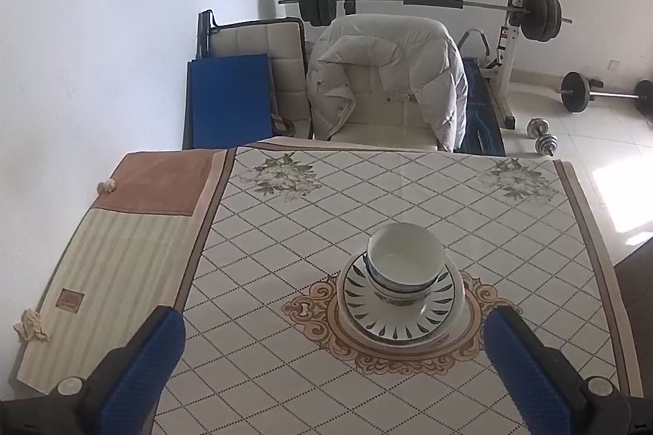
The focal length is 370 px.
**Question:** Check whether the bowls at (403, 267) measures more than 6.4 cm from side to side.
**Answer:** Yes

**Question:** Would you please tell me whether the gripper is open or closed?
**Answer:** The gripper is open.

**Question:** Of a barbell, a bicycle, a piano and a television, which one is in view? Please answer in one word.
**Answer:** Barbell

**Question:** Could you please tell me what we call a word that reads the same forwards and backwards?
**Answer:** A palindrome

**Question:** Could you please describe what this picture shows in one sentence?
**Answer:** Bowls and plates are stacked on a table covered with a patterned cloth, with chairs and weightlifting equipment in the background and two dark blue gripper fingers at the lower edges.

